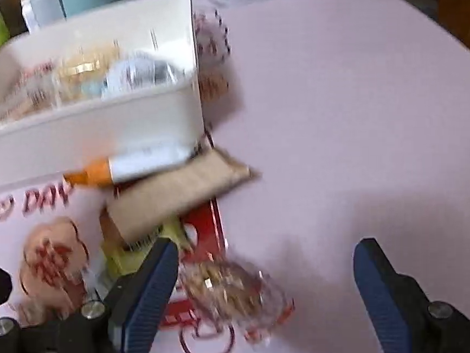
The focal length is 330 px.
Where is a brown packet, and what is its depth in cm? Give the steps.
Location: (178, 195)
Opposite edges: (111, 225), (236, 158)
Size in pixels = √((236 − 111)² + (225 − 158)²) = 142 px
True size ≈ 11.7 cm
Depth = focal length × true size / size in pixels = 330 × 11.7 / 142 = 27.2 cm
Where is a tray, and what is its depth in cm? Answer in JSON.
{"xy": [75, 130], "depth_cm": 26.4}
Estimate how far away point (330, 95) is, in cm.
37.0
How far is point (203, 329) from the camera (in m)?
0.207
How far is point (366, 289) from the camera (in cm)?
9.8
